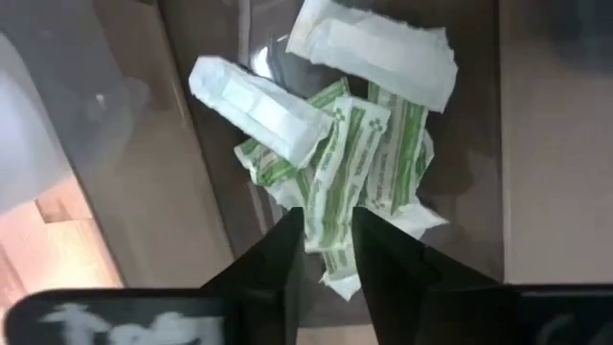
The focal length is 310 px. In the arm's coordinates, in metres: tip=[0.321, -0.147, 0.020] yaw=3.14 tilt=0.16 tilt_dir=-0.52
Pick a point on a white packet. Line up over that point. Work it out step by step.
White packet: pixel (275, 116)
Going straight down, the gripper lands at: (336, 209)
Offset right in the image ≈ -0.023 m
Offset up in the image ≈ 0.036 m
Image right, in the arm's axes = (cos(yaw), sin(yaw)) = (cos(3.14), sin(3.14)) = (-1.000, 0.002)
Image up, in the arm's axes = (-sin(yaw), cos(yaw)) = (-0.002, -1.000)
Move = offset right * image right + offset up * image up = -0.023 * (-1.000, 0.002) + 0.036 * (-0.002, -1.000) = (0.023, -0.036) m
New position = tip + move = (0.321, -0.147) + (0.023, -0.036) = (0.344, -0.183) m
Distance to move = sqrt(0.023^2 + (-0.036)^2) = 0.043 m
Lined up before moving (within 0.02 m)? 0.043 >= 0.02, so no
